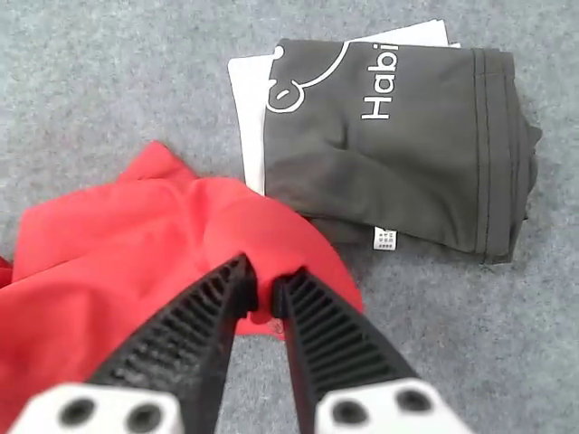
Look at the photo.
Input: i wonder if the dark grey shirt is wider than 13 inches
Output: No.
Input: Find the distance between the white sheet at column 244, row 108 and the dark grey shirt at column 398, row 145. Use inches.
Output: Best guess: 4.5 inches.
